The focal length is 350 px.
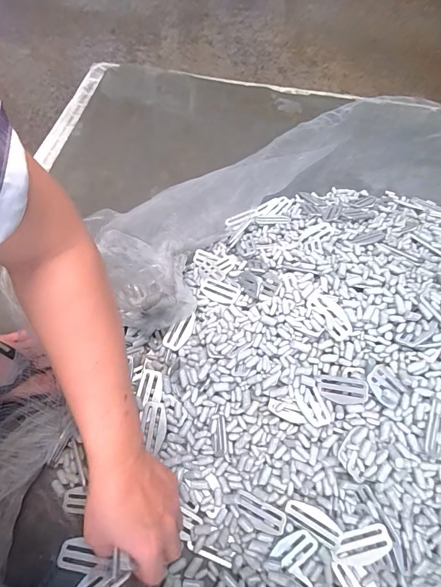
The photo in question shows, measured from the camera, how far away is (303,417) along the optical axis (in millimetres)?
400

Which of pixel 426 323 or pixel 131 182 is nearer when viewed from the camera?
pixel 426 323

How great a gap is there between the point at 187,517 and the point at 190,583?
0.186 feet

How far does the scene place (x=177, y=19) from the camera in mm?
1340

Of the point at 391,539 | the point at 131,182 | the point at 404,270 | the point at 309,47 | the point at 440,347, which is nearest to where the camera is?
the point at 391,539

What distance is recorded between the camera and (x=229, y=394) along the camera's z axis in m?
0.42

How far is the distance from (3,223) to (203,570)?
386 millimetres

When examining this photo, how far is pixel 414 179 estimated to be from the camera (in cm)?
68.6

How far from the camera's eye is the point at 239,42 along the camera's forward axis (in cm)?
124.8

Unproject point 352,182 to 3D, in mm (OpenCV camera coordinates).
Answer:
(254, -214, 673)

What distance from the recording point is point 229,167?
634mm

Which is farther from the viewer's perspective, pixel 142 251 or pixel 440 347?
pixel 142 251

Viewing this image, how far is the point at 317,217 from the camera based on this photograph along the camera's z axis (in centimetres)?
56.9

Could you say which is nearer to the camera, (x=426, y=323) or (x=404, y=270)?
(x=426, y=323)

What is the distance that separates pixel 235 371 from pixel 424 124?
59.9 cm

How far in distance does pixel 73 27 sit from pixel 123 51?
29.3 cm

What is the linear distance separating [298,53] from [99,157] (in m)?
0.94

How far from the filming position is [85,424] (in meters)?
0.30

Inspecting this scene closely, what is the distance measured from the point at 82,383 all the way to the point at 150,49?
1260 millimetres

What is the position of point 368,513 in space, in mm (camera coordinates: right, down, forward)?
(150, 224, 357)

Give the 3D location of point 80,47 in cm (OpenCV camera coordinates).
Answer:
(-46.9, -82.0, 116.7)

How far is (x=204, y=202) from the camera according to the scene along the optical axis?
23.20 inches

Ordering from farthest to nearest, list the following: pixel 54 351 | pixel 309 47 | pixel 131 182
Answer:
1. pixel 309 47
2. pixel 131 182
3. pixel 54 351
